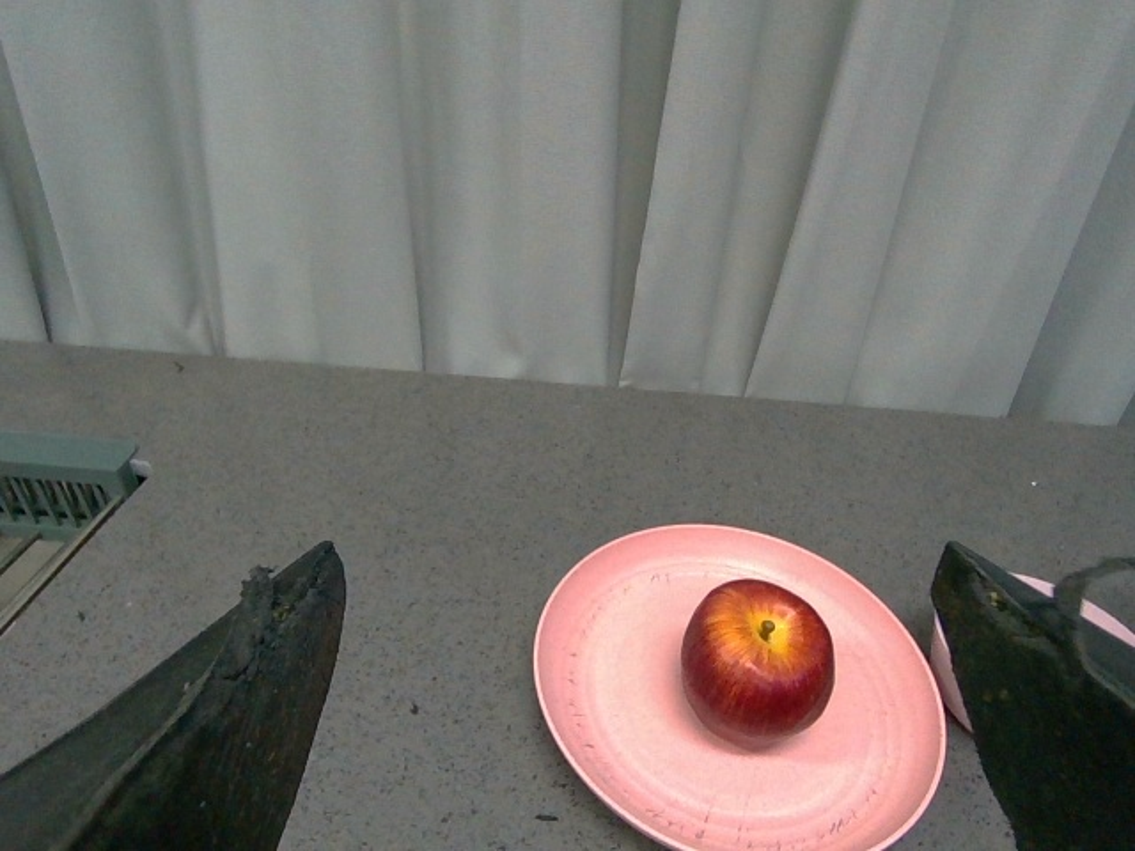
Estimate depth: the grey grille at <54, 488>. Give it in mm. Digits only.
589

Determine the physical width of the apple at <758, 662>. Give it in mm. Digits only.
76

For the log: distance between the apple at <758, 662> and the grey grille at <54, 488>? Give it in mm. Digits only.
582

